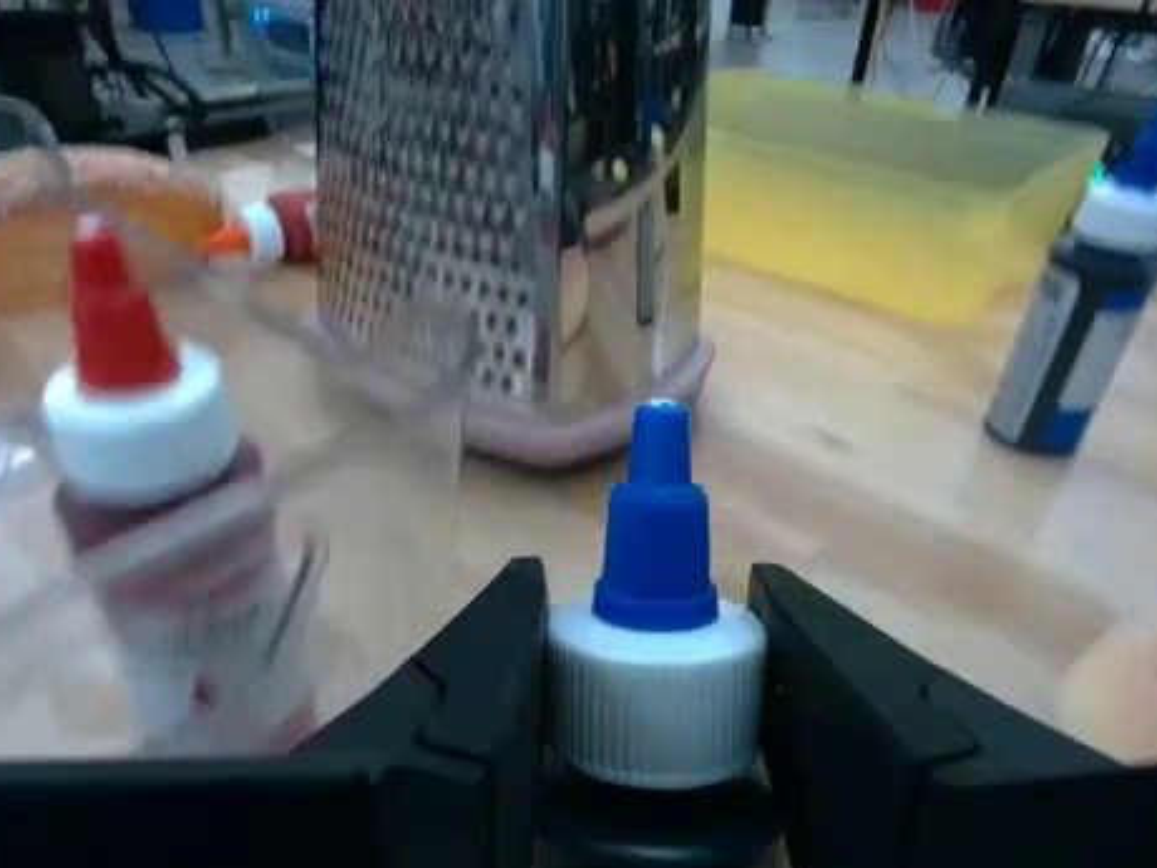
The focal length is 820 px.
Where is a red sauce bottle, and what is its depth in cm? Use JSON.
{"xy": [154, 451], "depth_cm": 13.2}
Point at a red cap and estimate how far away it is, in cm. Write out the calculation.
Location: (127, 356)
Edges: (113, 232), (130, 392)
Size in the image = sqrt((130 - 113)^2 + (392 - 232)^2) = 161 px
Actual size ≈ 2.5 cm
Depth = focal length * actual size / size in the image = 820 * 2.5 / 161 = 12.7 cm
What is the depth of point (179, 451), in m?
0.135
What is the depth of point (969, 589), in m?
0.246
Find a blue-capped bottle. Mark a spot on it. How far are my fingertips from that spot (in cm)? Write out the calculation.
Where the fingertips would meet: at (650, 596), depth ≈ 10.9 cm
Blue-capped bottle: at (1105, 267), depth ≈ 26.8 cm
Ahead = object depth - fingertip depth = 26.8 - 10.9 = 15.9 cm
Right of the fingertips ≈ 16.6 cm
Down from the fingertips ≈ -8.1 cm
Total distance = sqrt(ahead^2 + right^2 + down^2) = sqrt(15.9^2 + 16.6^2 + (-8.1)^2) = 24.4 cm
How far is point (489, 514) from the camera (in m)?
0.267
